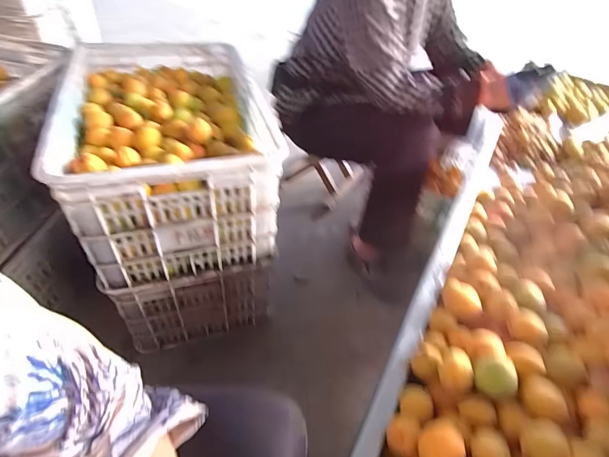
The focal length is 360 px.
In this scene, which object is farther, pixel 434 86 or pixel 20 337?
pixel 434 86

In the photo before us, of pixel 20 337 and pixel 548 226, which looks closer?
pixel 20 337

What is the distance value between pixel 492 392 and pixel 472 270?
0.212 m

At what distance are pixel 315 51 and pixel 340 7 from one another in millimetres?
143

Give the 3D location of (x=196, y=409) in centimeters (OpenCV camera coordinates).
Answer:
(-9.8, 16.5, 32.5)

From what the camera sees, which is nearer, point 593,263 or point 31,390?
point 31,390

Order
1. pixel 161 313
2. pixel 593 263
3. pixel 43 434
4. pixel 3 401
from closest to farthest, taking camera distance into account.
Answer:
pixel 3 401 < pixel 43 434 < pixel 593 263 < pixel 161 313

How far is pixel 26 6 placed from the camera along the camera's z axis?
5.043 feet

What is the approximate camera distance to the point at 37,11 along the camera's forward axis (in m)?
1.582

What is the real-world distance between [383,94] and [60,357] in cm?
78.4

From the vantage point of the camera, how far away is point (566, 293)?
1.666 ft

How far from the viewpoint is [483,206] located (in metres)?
0.730

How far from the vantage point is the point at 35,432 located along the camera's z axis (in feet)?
0.800

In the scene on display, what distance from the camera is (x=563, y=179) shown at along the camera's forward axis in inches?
32.58

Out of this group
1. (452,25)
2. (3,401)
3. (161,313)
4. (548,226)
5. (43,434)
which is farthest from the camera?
(452,25)

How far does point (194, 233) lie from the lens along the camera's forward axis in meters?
0.644

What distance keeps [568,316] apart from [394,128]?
59.4 centimetres

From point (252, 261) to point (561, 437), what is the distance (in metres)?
0.541

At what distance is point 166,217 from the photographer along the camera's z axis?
0.588 metres

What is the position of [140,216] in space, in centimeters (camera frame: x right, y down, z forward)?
(-26.3, -2.0, 56.9)

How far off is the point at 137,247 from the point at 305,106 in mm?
606

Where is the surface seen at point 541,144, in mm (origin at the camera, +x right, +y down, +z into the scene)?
(624, -222, 936)

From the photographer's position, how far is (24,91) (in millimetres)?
671
